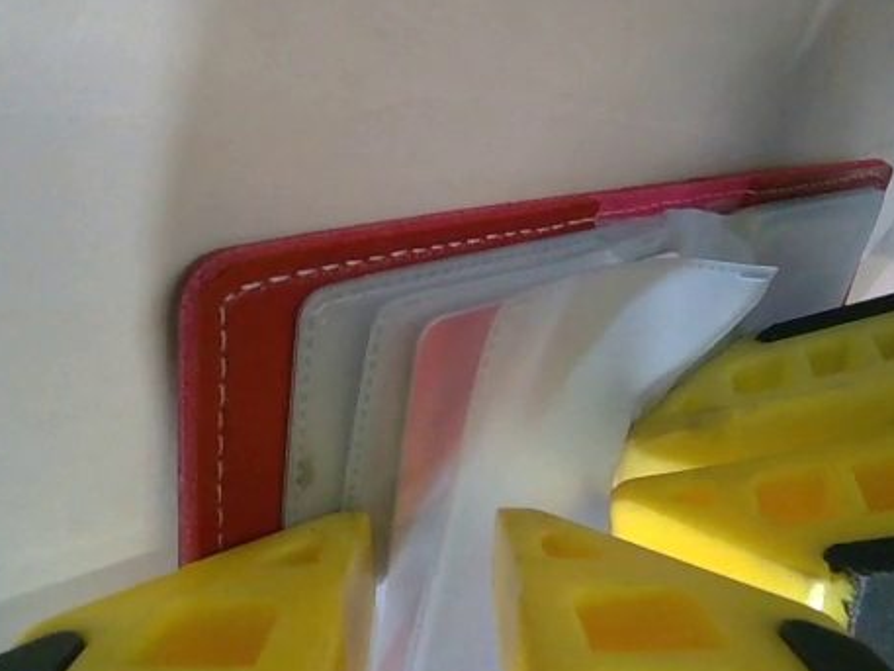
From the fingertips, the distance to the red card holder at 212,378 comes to 4cm.
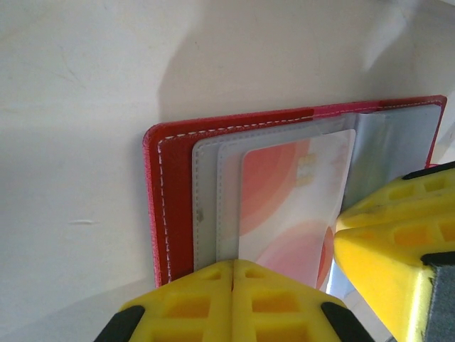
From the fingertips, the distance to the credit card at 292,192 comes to 3cm.
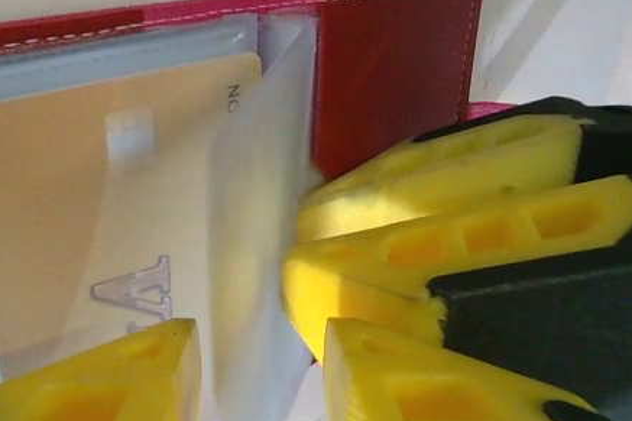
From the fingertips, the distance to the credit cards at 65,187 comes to 4cm.
